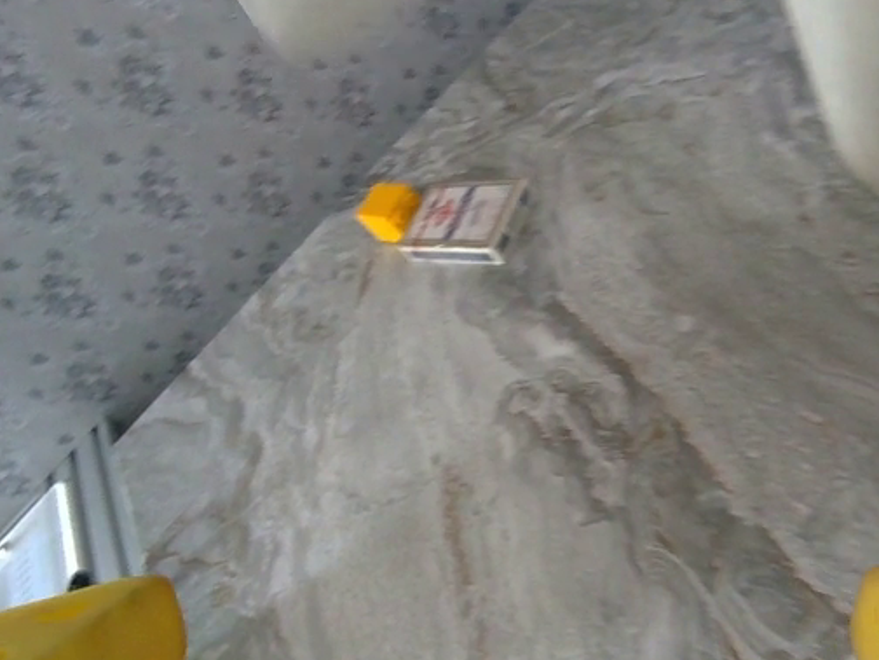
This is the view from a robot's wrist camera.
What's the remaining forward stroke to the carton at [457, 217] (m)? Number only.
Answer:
0.395
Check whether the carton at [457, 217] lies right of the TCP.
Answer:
no
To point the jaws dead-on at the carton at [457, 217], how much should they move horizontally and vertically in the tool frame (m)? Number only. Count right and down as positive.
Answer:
-0.037, 0.047
